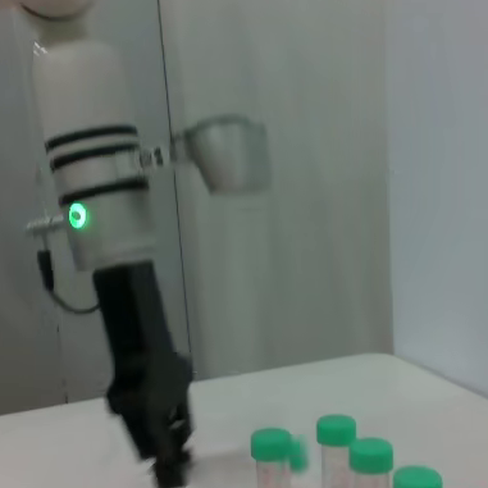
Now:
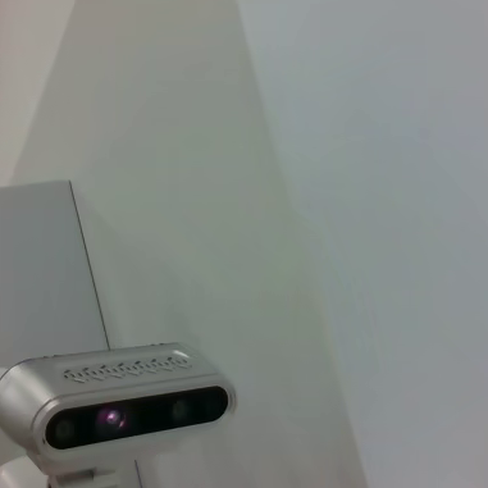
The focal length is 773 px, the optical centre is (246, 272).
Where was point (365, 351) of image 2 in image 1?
[418, 90]
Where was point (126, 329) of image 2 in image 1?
[181, 27]
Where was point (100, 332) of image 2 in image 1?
[155, 24]
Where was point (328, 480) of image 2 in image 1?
[350, 206]
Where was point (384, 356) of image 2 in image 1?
[435, 98]
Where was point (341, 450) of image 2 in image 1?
[369, 181]
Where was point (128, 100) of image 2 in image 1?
out of view
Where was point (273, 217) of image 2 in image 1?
out of view
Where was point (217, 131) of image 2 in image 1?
out of view
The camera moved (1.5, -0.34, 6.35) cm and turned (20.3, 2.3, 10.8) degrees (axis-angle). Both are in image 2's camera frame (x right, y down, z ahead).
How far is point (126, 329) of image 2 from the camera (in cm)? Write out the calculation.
Match in image 1: (181, 27)
Lens distortion: small
With the camera's turn undone = (181, 27) rotated by (-20.3, -2.3, -10.8) degrees = (135, 325)
Shift in x = 135 - 126 = 9 px, too small to triangulate
Estimated depth ~ 194.5 cm
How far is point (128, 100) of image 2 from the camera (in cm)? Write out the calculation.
Match in image 1: out of view, so can't triangulate
Estimated depth ~ 168.4 cm
